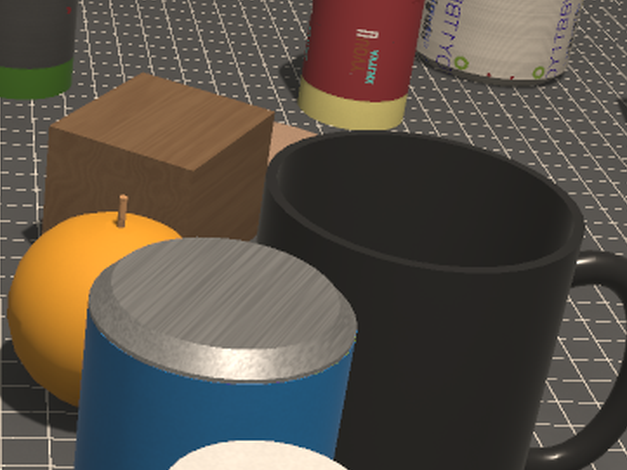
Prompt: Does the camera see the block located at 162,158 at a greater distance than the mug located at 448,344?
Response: Yes

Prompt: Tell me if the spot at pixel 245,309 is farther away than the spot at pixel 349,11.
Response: No

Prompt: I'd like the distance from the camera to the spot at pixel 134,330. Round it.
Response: About 0.29 meters

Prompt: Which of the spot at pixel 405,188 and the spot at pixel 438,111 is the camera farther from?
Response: The spot at pixel 438,111

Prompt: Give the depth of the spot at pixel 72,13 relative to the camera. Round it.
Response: About 0.72 meters

